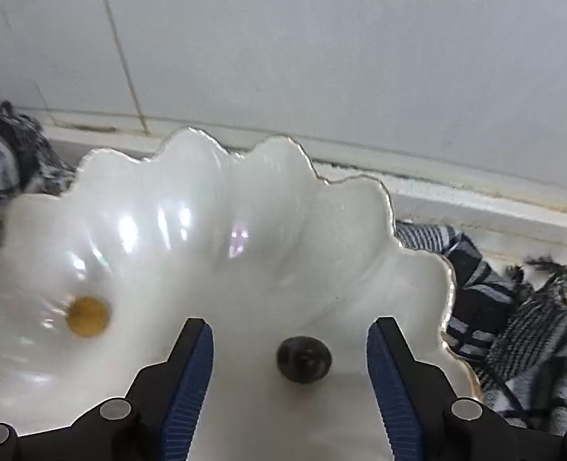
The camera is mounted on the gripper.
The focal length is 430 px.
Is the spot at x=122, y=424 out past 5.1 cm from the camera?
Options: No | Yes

Yes

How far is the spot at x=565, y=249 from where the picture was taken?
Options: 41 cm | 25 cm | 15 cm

25 cm

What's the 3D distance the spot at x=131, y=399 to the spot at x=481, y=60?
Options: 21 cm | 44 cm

21 cm

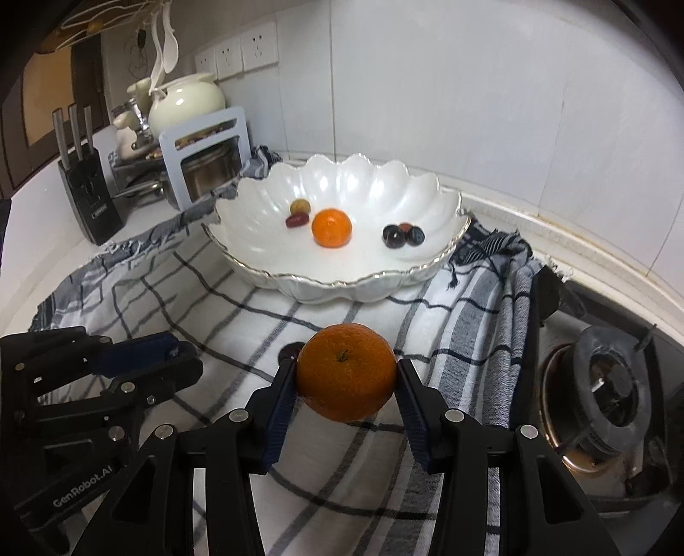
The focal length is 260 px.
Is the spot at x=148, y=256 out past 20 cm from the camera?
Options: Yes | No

Yes

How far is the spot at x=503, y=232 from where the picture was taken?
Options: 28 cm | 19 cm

28 cm

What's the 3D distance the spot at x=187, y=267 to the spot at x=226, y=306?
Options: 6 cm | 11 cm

11 cm

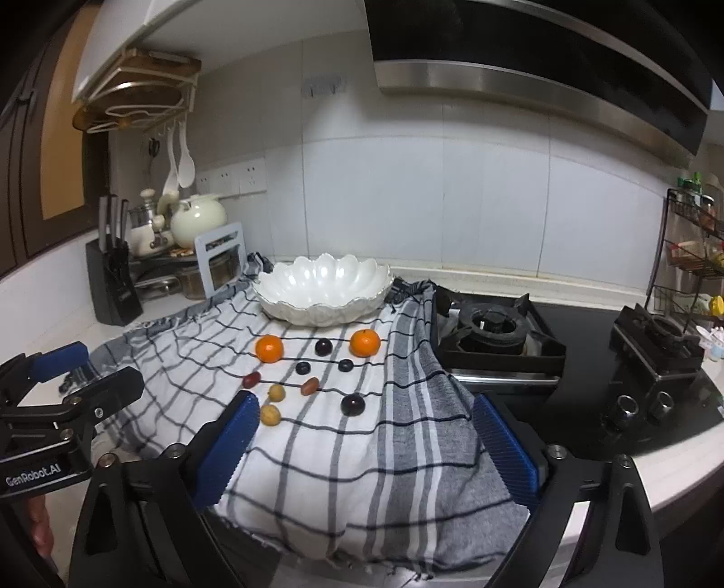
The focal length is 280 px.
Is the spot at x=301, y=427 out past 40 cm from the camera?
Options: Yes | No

No

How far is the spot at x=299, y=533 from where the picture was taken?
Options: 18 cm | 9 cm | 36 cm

18 cm

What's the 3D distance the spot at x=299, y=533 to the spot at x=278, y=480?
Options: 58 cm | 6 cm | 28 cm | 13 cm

6 cm

